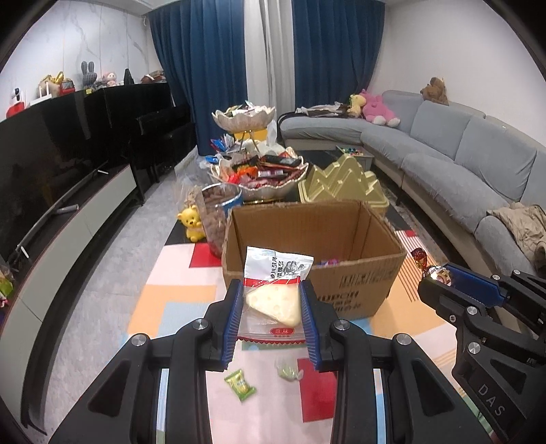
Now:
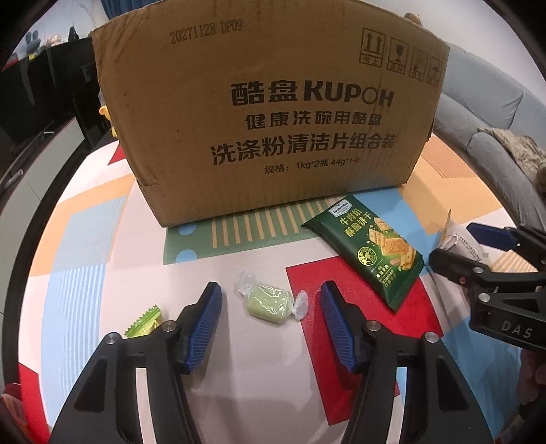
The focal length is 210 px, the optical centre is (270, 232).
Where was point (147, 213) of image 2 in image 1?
hidden
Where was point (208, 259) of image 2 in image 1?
[264, 351]
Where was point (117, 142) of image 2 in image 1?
[192, 246]
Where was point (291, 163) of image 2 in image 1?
hidden
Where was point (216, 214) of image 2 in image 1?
hidden
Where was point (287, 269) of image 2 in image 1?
[298, 360]
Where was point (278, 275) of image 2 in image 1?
[293, 361]
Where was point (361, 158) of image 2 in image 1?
[341, 313]
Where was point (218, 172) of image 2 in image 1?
hidden
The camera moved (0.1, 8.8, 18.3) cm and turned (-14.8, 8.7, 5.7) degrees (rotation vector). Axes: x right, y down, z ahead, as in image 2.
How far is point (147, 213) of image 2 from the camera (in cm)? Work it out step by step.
Same point in image 1: hidden, so can't triangulate
Depth by eye ~ 16.7 cm
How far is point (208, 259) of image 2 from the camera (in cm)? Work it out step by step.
Same point in image 1: (264, 351)
Lens distortion: too large to triangulate
Depth by eye ~ 13.9 cm
